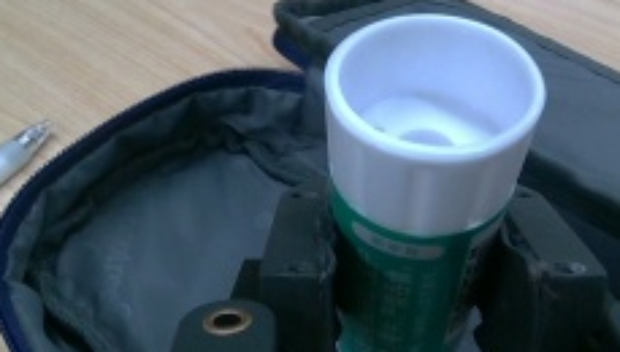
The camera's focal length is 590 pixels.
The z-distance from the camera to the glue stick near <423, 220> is 7 cm.
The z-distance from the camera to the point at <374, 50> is 8 cm.
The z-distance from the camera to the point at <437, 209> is 7 cm.
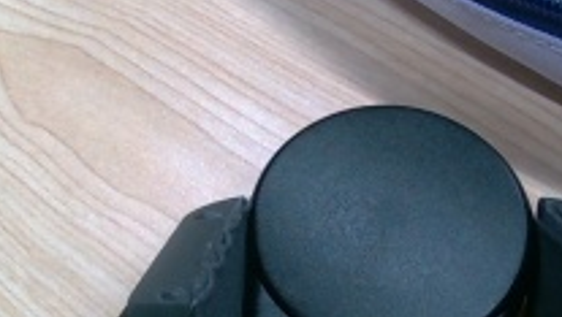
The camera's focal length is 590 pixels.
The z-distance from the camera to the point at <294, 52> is 15 cm.
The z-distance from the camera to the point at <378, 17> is 15 cm.
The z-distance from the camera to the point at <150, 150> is 13 cm.
